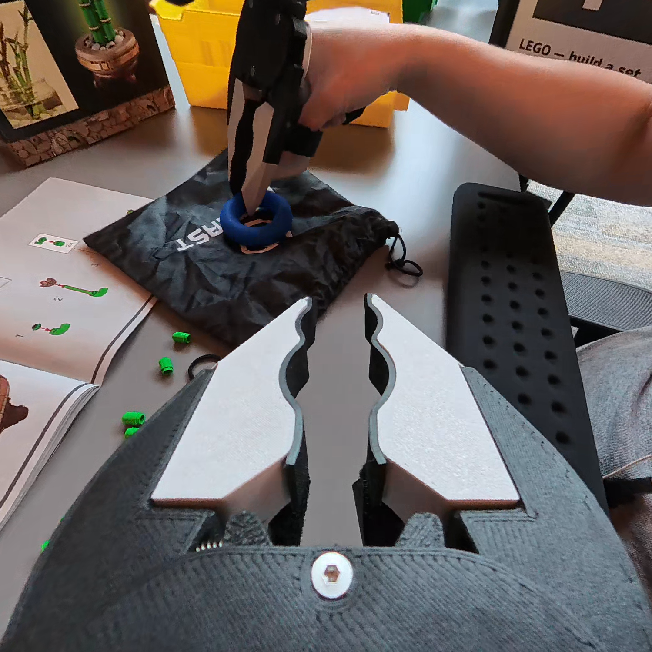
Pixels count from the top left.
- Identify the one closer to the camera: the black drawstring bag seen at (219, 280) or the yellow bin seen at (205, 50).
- the black drawstring bag
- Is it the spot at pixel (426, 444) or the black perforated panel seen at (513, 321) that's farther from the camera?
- the black perforated panel seen at (513, 321)
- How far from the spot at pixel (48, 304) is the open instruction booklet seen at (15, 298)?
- around 25 millimeters
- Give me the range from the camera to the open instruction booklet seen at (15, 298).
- around 281 millimeters
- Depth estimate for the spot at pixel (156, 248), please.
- around 316 millimeters
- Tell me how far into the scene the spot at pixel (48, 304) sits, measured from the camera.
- around 280 millimeters
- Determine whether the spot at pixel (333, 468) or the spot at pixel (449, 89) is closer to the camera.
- the spot at pixel (333, 468)
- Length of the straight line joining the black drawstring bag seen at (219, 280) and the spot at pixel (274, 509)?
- around 243 millimeters
